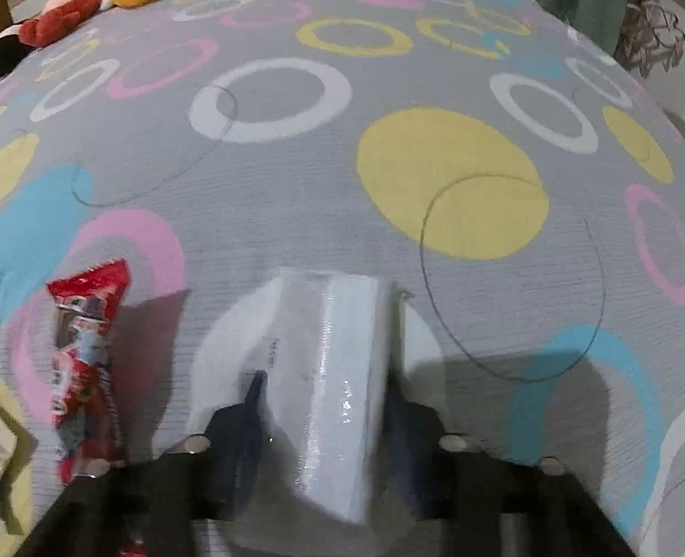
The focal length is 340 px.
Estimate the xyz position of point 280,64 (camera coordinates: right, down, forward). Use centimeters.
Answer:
(-4.5, -16.3, 21.7)

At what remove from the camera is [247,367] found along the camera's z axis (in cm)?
11.5

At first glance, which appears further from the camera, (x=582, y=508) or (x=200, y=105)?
(x=200, y=105)

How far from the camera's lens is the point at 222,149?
0.548ft

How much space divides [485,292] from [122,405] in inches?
6.06

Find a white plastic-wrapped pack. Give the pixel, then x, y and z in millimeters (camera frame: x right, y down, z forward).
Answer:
(326, 363), at (-5, 26, 104)

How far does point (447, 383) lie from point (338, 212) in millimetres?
85

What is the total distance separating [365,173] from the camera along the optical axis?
0.162m

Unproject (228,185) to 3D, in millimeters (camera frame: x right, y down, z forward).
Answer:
(-55, -46, 154)

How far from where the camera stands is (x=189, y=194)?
5.94 inches

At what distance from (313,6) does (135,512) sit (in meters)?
0.452

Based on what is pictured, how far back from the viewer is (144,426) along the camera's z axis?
10.1 centimetres

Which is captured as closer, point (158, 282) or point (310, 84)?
point (158, 282)

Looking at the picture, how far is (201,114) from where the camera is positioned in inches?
7.21

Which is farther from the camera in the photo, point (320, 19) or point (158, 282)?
point (320, 19)

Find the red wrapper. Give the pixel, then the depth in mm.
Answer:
(86, 363), 84 mm

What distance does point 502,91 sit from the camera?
22.2cm

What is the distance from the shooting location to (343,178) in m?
0.159

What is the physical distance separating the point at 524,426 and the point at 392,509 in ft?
0.197
